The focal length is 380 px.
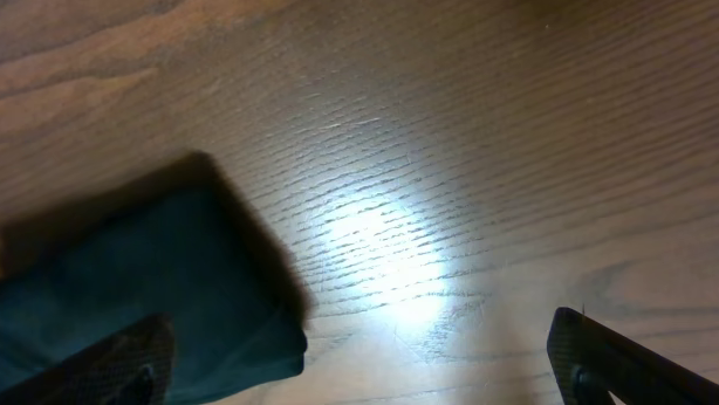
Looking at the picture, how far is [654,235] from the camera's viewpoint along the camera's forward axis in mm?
195

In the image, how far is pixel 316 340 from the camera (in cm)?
24.3

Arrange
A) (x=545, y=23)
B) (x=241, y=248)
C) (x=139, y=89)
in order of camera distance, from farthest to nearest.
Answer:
(x=241, y=248), (x=139, y=89), (x=545, y=23)

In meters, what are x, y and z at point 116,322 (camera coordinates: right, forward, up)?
(-0.155, 0.239, -0.076)

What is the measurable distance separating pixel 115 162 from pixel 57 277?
95 mm

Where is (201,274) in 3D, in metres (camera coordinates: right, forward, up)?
(-0.089, 0.213, -0.041)

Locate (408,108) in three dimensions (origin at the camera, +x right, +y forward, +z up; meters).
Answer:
(0.023, 0.179, 0.044)

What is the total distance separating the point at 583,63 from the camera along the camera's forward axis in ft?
0.541

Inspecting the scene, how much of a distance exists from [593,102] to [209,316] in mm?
230

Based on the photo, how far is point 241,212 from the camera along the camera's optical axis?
210 mm

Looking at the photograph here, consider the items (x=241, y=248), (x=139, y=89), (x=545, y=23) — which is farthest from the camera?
(x=241, y=248)

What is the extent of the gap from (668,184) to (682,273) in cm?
5.6

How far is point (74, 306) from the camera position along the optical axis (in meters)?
0.234

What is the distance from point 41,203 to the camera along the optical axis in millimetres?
219

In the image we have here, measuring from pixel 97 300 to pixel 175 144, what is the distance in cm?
11.7

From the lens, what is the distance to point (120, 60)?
181 millimetres

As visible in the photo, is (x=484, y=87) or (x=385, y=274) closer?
(x=484, y=87)

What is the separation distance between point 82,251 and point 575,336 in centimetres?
25.3

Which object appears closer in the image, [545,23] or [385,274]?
[545,23]

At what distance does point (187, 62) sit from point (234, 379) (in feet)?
0.626

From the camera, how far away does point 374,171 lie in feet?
0.634

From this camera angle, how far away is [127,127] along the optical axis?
19.5 centimetres
